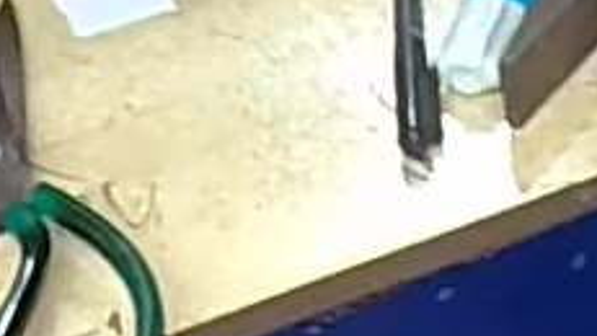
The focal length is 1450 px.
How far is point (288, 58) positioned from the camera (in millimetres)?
484

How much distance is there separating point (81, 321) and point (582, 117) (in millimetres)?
161

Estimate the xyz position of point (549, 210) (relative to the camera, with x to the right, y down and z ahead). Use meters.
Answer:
(0.070, 0.012, 0.399)

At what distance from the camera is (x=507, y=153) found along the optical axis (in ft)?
1.426

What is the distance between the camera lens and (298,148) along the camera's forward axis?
17.77 inches

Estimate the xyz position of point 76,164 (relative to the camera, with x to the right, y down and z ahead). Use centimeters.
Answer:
(-6.9, -0.1, 45.8)

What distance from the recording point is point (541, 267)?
1.344 feet

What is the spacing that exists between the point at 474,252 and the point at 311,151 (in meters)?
0.074

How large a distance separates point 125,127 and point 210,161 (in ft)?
0.111

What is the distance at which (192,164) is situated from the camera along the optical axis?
1.491 ft

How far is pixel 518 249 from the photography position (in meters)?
0.402

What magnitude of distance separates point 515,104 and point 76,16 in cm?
16.5

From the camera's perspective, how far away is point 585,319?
1.414 ft

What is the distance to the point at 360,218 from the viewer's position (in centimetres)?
42.6

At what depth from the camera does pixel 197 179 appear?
449 millimetres

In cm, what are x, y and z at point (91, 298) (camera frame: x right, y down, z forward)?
(-5.9, 3.7, 42.0)

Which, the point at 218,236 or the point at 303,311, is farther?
the point at 218,236

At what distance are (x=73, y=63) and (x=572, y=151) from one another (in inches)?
6.80

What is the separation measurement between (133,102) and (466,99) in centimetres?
11.0
